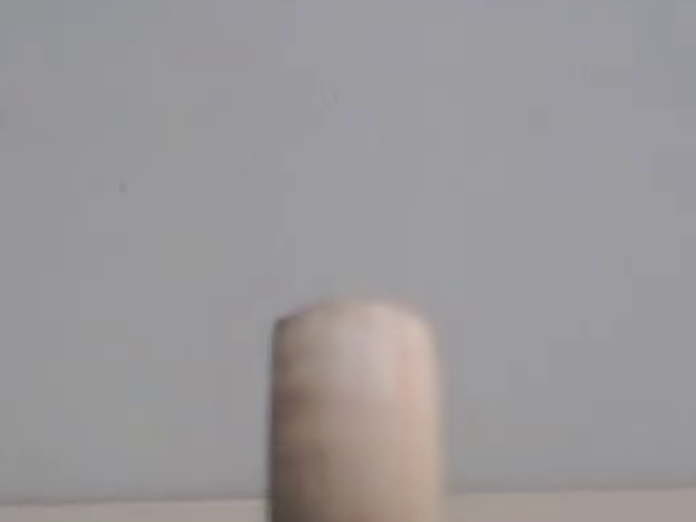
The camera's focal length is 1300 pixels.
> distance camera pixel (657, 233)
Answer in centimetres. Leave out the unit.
42.7
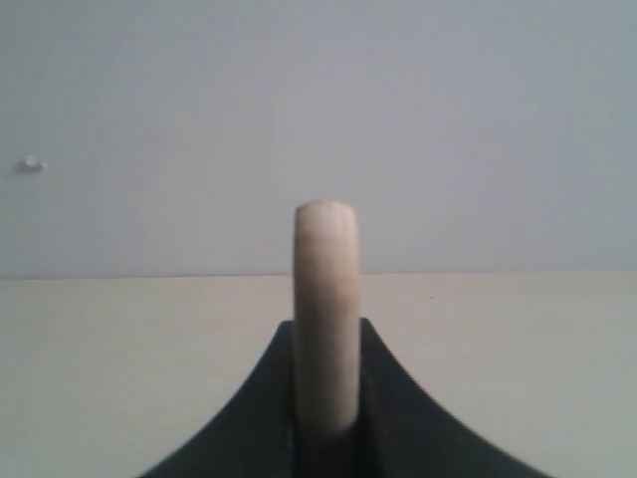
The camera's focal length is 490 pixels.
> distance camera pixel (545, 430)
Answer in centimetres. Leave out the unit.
32.4
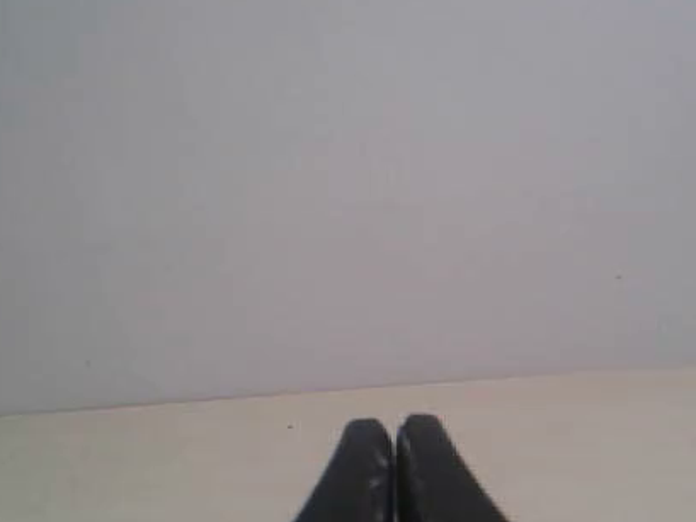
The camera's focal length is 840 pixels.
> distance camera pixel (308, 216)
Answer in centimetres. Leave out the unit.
68.4
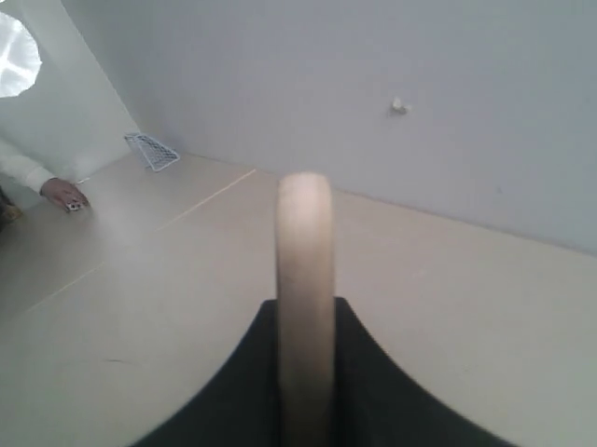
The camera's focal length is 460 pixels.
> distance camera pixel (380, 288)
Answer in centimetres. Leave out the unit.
41.7
